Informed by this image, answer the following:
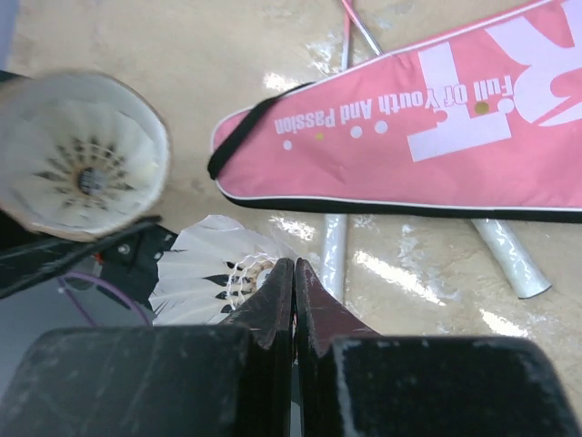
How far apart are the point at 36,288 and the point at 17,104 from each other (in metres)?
0.550

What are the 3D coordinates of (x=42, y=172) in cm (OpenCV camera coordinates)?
(-10.0, -2.0, 13.9)

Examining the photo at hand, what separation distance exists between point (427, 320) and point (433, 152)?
0.566ft

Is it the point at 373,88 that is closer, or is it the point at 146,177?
the point at 146,177

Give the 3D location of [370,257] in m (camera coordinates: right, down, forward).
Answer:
(0.078, 0.036, 0.387)

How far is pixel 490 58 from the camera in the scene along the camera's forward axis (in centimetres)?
30.9

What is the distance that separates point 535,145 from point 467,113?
0.060 metres

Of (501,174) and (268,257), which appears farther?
(501,174)

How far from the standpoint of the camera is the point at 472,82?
312 millimetres

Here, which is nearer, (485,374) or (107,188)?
(485,374)

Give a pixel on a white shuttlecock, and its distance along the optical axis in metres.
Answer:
(205, 273), 0.149 metres

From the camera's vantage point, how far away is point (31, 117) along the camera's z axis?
0.439 ft

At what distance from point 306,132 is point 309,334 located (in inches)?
12.42

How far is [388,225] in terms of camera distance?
37.8cm

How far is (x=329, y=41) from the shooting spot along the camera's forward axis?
385 millimetres

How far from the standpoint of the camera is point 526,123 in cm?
29.7

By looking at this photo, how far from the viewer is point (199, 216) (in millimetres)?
457

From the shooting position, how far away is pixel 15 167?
132mm
